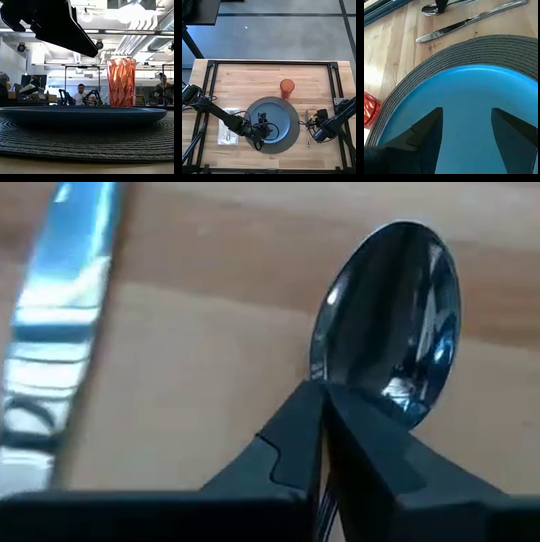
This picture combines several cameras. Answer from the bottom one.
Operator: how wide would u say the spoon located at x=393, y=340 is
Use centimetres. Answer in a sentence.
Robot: I'd say 3.4cm.
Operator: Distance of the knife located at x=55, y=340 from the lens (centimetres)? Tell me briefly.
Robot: Depth: 10.9cm.
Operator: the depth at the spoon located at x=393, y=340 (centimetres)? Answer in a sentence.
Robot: The spoon located at x=393, y=340 sits about 10.5cm away.
